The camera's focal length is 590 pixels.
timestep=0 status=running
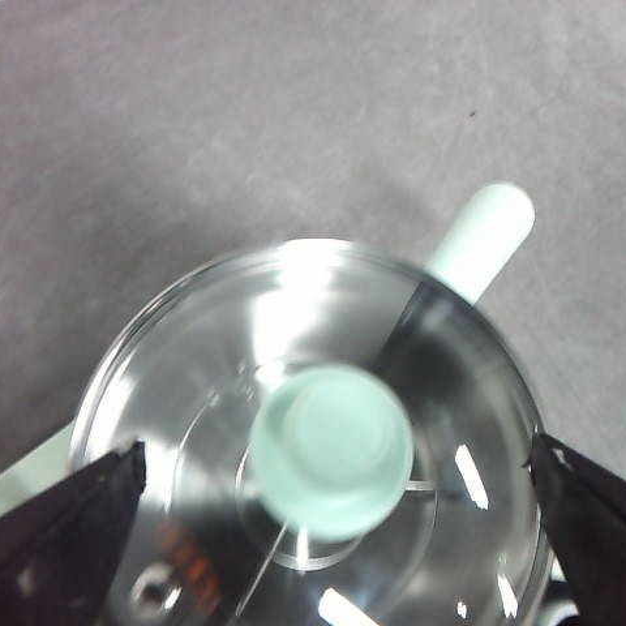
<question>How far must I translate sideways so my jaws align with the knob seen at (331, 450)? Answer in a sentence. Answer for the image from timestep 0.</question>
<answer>Seen from the wrist camera, the knob seen at (331, 450) is offset from the fingertips by 3 mm left.</answer>
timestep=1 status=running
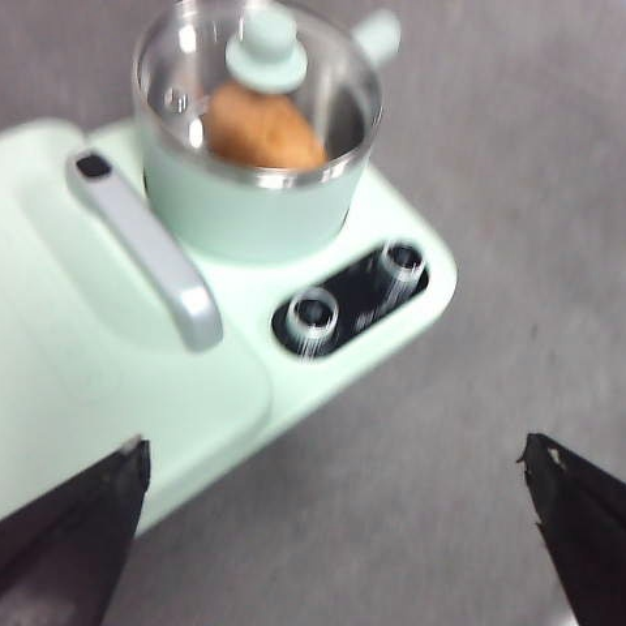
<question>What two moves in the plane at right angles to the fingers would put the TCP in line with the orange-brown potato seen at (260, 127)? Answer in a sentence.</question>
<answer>Pointing the fingers straight at the orange-brown potato seen at (260, 127) calls for a shift of 50 mm left and 50 mm up.</answer>
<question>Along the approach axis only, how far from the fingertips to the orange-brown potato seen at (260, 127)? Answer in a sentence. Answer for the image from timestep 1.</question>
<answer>The approach depth from the fingertips to the orange-brown potato seen at (260, 127) is about 284 mm.</answer>
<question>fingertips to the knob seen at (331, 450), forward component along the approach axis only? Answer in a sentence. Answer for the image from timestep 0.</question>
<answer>The forward offset of the knob seen at (331, 450) from the gripper's fingertips along the tool axis is 28 mm.</answer>
